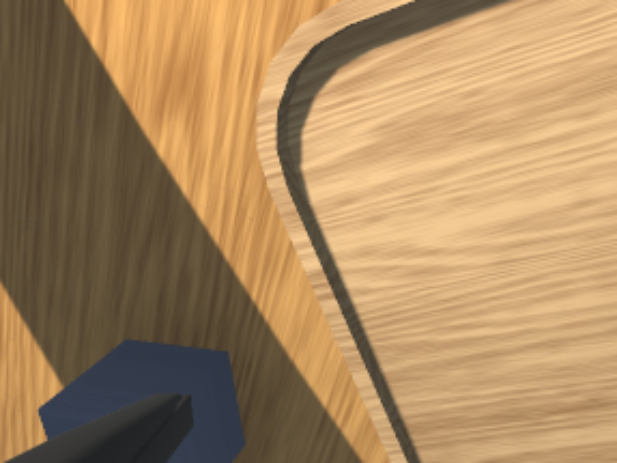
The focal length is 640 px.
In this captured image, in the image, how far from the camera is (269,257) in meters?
0.244

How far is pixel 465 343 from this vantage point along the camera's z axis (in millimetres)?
219

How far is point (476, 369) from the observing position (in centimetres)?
22.2

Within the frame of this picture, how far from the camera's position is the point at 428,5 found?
0.180 metres

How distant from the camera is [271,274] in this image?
247 millimetres

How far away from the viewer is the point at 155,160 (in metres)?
0.248

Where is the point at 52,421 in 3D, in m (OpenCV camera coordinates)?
(-0.085, 0.066, 0.252)

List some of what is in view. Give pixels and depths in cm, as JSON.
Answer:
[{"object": "cube", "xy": [145, 377], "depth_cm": 26.2}]

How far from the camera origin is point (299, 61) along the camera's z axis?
0.196 meters

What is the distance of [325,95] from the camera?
8.08 inches
